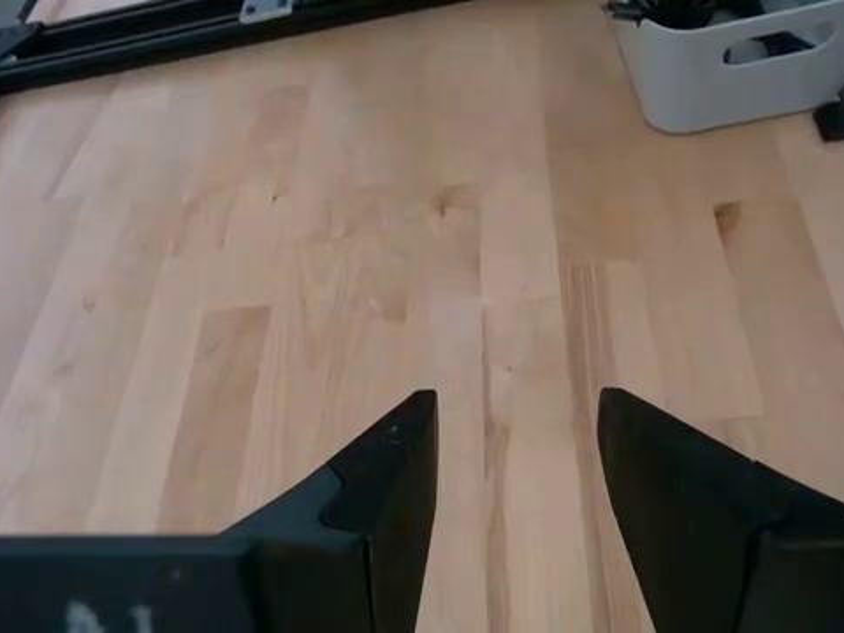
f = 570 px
(1) Determine the displacement, expressed in the gripper frame, that brings the fingertips to the white container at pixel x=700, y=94. Report lengths in centimetres.
Solution: right: 12.8 / up: 6.8 / forward: 26.5
